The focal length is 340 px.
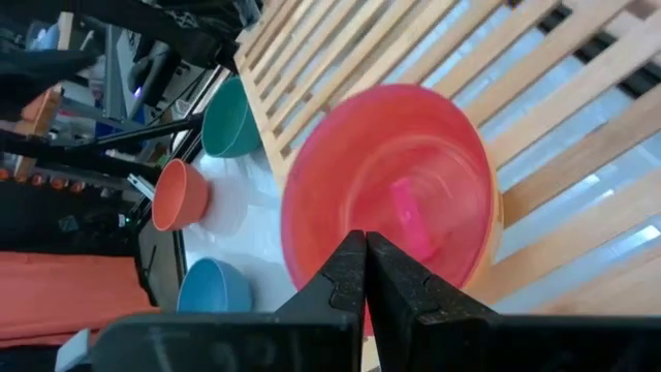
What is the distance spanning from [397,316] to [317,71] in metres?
0.252

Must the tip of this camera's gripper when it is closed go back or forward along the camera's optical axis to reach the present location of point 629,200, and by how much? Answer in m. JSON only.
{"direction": "forward", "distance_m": 0.025}

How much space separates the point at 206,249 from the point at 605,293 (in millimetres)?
682

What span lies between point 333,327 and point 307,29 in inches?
12.72

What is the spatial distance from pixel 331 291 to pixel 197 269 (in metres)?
0.580

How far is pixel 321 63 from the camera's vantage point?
0.283m

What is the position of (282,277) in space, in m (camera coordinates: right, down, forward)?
(-0.083, 0.141, 0.530)

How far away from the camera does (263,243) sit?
578mm

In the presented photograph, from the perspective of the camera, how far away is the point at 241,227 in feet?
2.071

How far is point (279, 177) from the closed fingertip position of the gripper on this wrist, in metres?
0.198

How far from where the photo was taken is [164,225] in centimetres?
71.8

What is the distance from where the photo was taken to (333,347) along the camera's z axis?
35 mm

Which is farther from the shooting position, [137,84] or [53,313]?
[53,313]

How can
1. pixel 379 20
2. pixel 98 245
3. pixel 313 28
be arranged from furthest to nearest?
pixel 98 245 > pixel 313 28 > pixel 379 20

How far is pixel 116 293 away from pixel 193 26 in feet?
9.219

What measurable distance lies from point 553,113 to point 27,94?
0.315m

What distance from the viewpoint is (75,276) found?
8.794 ft

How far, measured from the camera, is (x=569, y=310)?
0.139 meters

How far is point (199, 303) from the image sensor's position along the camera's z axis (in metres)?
0.599

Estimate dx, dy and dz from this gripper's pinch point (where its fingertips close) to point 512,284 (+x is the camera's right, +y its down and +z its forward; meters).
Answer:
(0.072, 0.026, 0.046)

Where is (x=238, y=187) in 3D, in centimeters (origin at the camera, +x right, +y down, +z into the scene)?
(-19.4, -0.2, 67.0)

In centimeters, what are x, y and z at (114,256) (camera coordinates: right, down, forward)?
(-214.0, 66.2, 321.2)

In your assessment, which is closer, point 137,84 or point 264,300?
point 264,300

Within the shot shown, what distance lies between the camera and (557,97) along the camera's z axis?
159 millimetres

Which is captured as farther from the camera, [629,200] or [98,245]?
[98,245]

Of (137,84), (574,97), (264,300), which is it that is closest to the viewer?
(574,97)

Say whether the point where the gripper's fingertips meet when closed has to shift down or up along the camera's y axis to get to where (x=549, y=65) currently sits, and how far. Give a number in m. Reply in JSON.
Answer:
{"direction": "up", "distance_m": 0.079}
